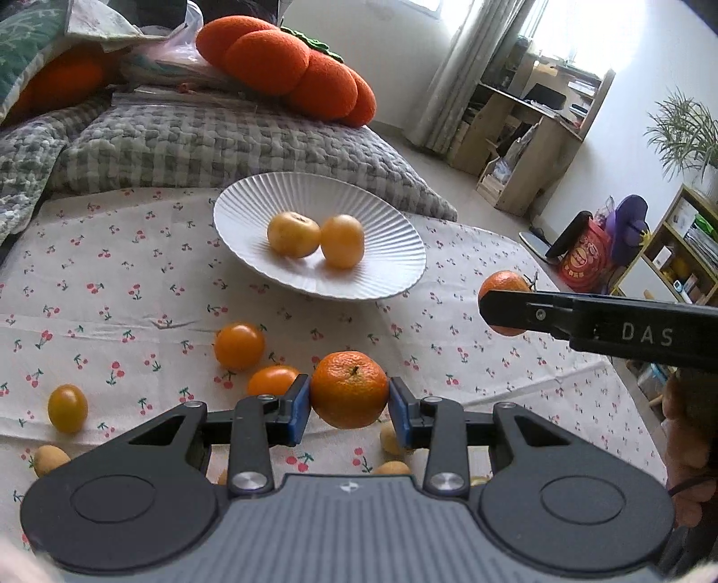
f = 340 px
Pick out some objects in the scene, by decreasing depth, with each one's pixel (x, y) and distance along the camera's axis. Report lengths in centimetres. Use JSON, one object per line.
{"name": "wooden desk", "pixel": [554, 144], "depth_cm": 156.6}
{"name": "orange pumpkin cushion", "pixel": [365, 109], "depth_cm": 52.7}
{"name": "orange pumpkin cushion", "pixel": [327, 90], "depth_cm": 44.3}
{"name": "orange pumpkin cushion", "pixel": [273, 63], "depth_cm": 38.4}
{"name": "white plate", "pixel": [394, 259], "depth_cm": 33.1}
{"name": "yellow round fruit", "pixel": [342, 243], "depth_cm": 30.6}
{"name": "gray plaid cushion", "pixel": [128, 145], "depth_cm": 29.9}
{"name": "yellow round fruit", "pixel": [291, 234], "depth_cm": 28.9}
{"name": "orange tomato", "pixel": [238, 346], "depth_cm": 21.6}
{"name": "orange tomato", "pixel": [275, 380], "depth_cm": 20.4}
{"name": "yellow round fruit", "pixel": [392, 467], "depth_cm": 19.0}
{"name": "orange tomato", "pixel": [509, 280], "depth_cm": 16.9}

